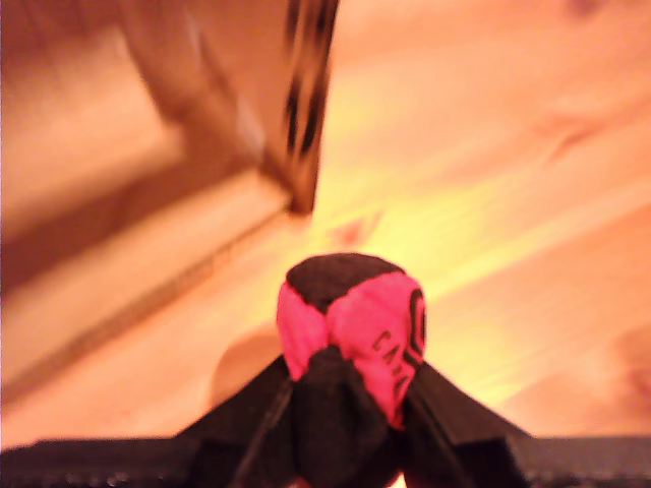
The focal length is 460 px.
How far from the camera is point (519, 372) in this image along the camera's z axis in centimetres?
16.8

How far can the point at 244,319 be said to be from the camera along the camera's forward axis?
0.550 feet

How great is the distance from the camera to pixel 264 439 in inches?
3.11

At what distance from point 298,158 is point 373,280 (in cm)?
10.9

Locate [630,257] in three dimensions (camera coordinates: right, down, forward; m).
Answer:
(0.131, 0.004, 0.200)

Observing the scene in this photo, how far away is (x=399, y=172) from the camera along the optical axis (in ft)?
0.70

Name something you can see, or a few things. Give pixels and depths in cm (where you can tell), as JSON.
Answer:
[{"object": "footbag", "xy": [351, 325], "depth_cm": 8.5}, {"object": "tower", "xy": [234, 93]}]

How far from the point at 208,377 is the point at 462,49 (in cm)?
22.7

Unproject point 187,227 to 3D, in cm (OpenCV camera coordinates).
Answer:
(-5.6, -0.8, 18.1)

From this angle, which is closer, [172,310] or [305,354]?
[305,354]

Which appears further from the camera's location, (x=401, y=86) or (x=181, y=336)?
(x=401, y=86)

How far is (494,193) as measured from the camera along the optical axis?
212 mm

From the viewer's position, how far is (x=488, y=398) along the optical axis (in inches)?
6.38

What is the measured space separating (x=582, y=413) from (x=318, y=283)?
0.12 m

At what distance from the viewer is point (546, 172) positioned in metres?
0.22

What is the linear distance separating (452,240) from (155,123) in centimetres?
13.2

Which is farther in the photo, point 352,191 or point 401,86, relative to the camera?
point 401,86

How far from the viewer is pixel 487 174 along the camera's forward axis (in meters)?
0.22
